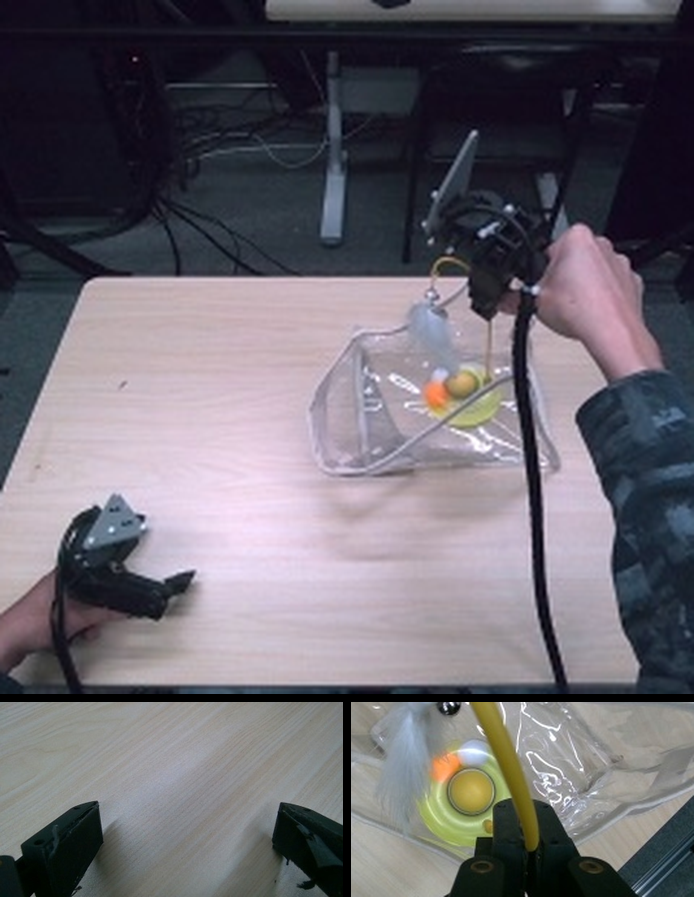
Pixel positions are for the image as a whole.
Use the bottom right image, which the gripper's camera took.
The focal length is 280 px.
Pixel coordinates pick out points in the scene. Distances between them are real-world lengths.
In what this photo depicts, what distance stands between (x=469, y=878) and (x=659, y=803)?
0.486 ft

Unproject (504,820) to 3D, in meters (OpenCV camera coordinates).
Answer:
(-0.006, 0.007, 0.094)

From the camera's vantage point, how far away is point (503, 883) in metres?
0.066

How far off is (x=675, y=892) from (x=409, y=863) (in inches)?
50.16

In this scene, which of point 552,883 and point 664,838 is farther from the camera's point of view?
point 664,838

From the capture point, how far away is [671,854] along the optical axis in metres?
1.249

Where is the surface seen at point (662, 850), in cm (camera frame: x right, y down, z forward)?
(58.0, 21.6, 123.4)

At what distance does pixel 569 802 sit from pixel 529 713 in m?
0.127

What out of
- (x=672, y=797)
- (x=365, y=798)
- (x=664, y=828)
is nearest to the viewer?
(x=672, y=797)

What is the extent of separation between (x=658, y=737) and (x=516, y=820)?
38.6cm

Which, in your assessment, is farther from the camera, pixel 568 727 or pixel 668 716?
pixel 668 716

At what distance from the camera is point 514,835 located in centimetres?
8.5

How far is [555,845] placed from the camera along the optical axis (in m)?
0.079

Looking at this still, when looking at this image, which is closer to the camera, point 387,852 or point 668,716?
point 387,852

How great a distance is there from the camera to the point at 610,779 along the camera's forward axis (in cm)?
40.0

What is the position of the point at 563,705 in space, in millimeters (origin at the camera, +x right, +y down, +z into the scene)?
(51, -120, 369)

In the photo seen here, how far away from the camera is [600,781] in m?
0.387

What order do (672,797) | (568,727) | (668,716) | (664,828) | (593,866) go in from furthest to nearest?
(664,828), (668,716), (568,727), (672,797), (593,866)

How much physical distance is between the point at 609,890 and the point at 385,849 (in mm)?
320

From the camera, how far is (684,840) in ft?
4.135

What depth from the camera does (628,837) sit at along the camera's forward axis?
1.374 feet

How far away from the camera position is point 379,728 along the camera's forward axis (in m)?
0.302

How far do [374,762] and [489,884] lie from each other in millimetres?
256
